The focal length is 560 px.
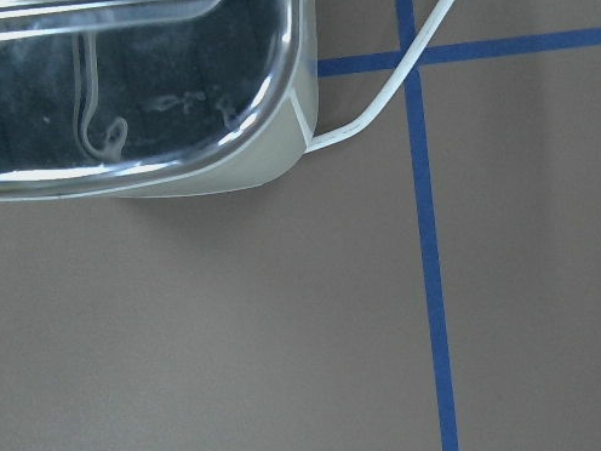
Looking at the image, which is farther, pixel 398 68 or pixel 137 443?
pixel 137 443

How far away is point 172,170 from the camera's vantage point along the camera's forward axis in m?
0.163

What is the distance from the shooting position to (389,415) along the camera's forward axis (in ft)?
1.135

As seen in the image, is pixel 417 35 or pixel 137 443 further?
pixel 137 443

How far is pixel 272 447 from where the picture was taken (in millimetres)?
353

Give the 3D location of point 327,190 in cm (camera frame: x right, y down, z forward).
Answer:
(1.7, -2.1, 34.0)

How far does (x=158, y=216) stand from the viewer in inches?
13.77

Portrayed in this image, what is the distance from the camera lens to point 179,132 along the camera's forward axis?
15.8cm

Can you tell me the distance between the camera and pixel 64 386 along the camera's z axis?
36.1 cm

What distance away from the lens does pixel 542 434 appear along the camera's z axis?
0.339 metres

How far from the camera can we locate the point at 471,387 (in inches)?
13.42

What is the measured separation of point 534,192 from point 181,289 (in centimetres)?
22.3

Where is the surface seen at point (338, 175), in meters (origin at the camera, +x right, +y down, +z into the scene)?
(0.023, -0.030, 0.339)

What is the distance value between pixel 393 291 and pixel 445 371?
5.9 centimetres

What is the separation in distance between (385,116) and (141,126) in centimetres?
20.4

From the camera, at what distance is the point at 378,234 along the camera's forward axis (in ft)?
1.114

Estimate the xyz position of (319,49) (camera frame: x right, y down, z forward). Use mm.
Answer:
(11, -105, 335)

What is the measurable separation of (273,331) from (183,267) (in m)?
0.068

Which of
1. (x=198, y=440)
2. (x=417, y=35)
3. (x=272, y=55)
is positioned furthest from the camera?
(x=198, y=440)

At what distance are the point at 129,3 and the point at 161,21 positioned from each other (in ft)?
0.033

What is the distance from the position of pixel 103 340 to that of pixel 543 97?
0.306 meters

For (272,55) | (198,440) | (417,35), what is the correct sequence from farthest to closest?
(198,440)
(417,35)
(272,55)
